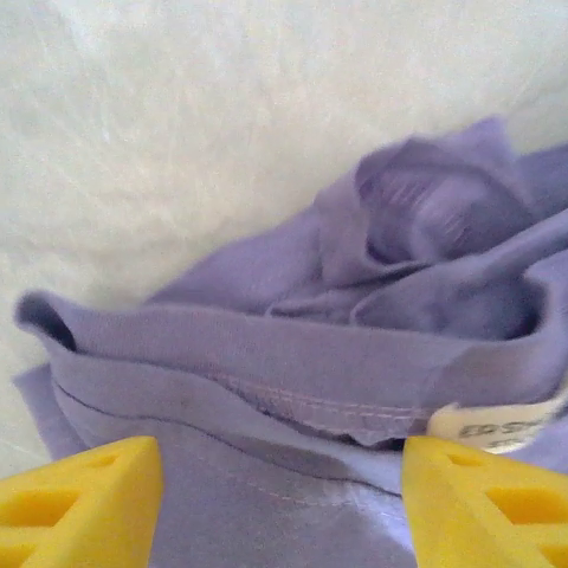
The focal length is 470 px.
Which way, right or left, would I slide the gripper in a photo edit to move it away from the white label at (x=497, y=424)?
left
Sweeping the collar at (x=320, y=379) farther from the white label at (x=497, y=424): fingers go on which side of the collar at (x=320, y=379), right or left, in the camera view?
right
